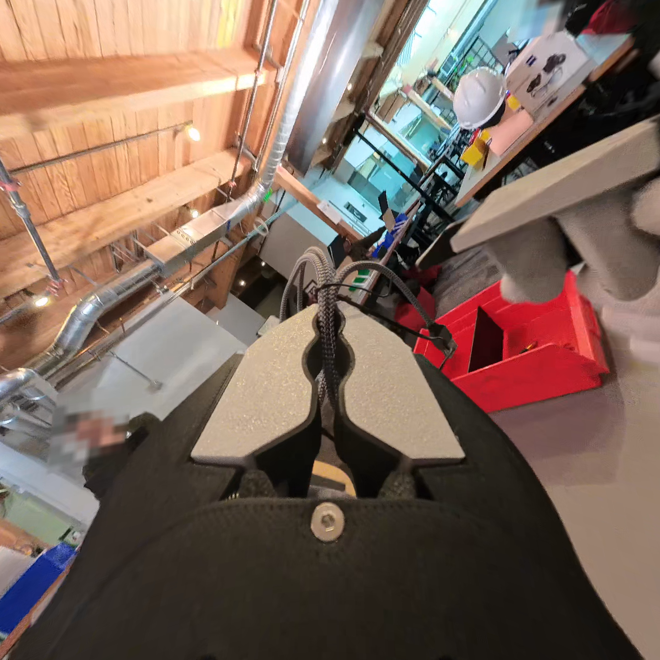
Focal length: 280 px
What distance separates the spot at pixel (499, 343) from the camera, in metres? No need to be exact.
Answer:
0.53 metres
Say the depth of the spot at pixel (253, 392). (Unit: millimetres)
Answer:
79 millimetres
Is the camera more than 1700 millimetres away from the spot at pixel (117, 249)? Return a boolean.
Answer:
true
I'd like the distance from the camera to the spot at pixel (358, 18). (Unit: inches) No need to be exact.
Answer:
121 inches
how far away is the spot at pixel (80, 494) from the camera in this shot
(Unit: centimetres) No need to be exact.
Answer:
284 centimetres
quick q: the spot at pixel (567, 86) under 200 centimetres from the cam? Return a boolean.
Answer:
true
